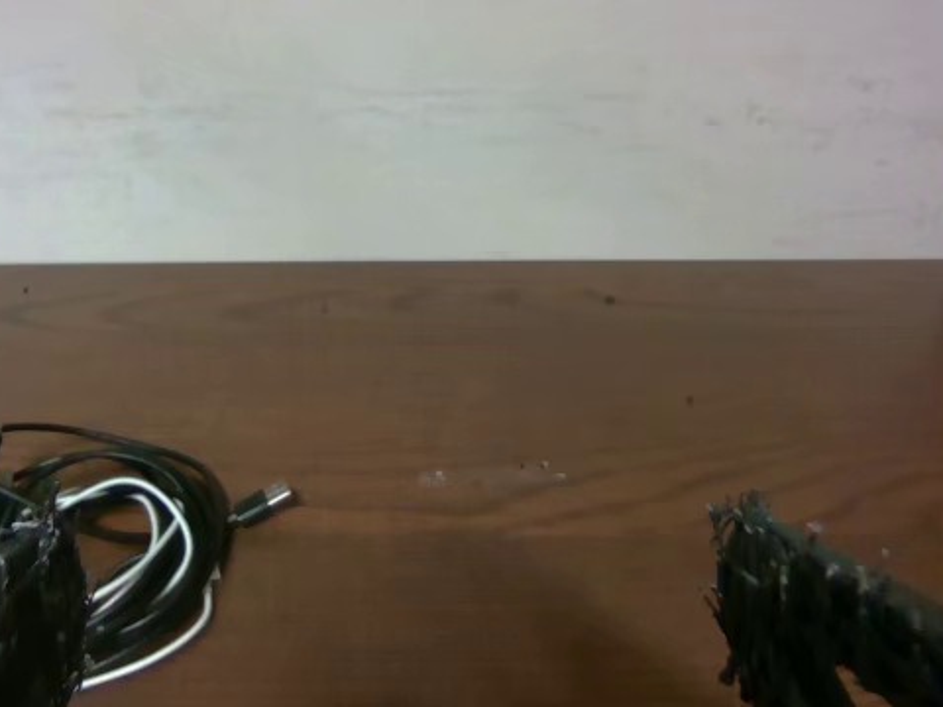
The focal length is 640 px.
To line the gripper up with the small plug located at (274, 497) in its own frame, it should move 6.1 cm left and 13.5 cm down.
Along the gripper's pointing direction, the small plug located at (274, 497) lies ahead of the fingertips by 19.7 cm.
